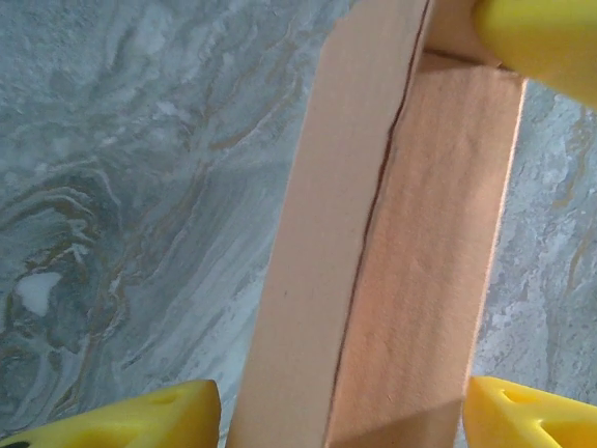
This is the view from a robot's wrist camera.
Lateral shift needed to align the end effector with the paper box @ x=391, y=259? right: 0.9 cm
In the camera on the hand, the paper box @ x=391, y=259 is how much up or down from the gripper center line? up: 3.8 cm
